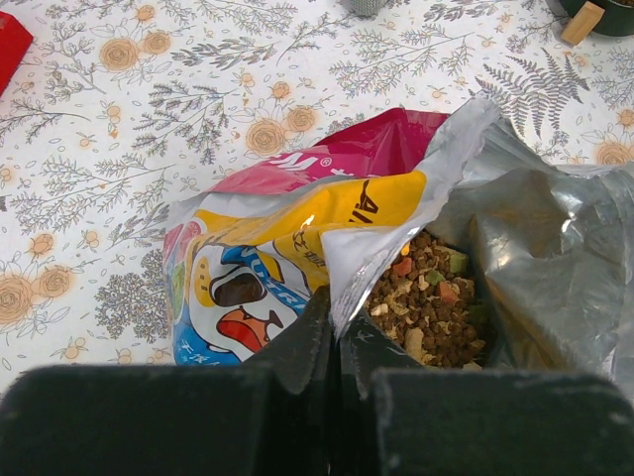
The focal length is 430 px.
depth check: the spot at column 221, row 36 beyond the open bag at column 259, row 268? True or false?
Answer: true
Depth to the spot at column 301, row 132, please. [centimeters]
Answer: 43.9 cm
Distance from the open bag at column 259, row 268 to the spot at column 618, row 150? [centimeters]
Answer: 45.1 cm
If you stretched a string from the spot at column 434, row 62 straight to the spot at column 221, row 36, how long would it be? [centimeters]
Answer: 23.2 cm
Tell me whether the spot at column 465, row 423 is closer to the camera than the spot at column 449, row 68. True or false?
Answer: true
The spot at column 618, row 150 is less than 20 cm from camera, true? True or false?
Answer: false
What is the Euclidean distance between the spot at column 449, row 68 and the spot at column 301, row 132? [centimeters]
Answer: 17.7 cm
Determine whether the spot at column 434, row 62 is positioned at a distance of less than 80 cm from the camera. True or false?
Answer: true
